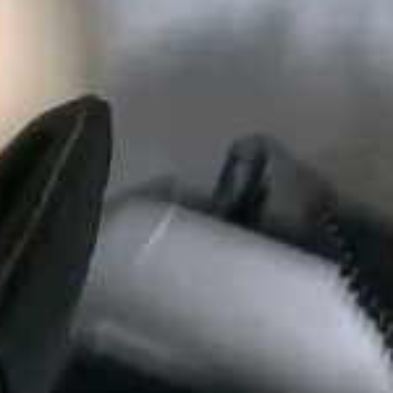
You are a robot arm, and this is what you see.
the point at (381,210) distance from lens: 28.6 inches.
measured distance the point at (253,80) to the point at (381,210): 6.4 inches.
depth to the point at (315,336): 20.1 inches.
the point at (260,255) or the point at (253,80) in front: The point at (260,255).
